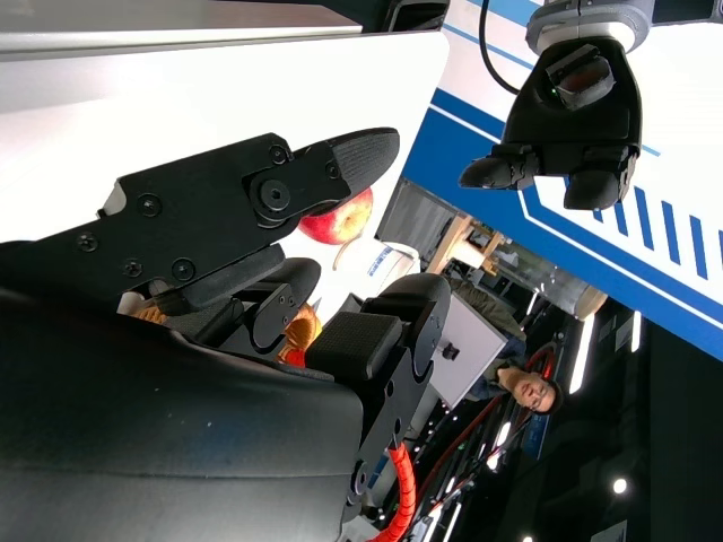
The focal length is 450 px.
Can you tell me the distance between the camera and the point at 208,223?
0.261 feet

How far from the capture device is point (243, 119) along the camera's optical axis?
0.297 metres

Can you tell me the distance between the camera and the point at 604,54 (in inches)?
11.55

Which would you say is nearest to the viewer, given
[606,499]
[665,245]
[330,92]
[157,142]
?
[157,142]

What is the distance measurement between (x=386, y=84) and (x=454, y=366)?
54.31 inches

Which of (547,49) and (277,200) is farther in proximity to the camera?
(547,49)

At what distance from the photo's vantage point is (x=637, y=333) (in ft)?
13.374

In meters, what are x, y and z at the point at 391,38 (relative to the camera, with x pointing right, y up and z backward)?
(0.026, 0.226, -0.425)

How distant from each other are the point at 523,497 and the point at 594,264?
3.631 m

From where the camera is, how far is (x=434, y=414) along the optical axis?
5.169 meters

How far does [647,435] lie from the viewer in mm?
3260

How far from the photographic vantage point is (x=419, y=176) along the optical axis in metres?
1.299

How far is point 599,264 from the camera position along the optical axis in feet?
3.689

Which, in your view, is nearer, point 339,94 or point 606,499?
point 339,94

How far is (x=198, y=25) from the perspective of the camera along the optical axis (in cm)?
23.2

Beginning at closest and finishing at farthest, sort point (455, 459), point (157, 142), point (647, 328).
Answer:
1. point (157, 142)
2. point (647, 328)
3. point (455, 459)

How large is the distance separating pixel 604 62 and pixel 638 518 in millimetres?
3525

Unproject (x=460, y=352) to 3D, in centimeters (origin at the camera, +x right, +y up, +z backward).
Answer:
(36.1, -29.6, -168.2)

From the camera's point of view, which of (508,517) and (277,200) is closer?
(277,200)

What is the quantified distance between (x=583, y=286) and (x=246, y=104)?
1.453 meters

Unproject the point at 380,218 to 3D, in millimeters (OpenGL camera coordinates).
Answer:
(23, 85, -678)

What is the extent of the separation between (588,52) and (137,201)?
1.025ft

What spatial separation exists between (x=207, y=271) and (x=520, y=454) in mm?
4924
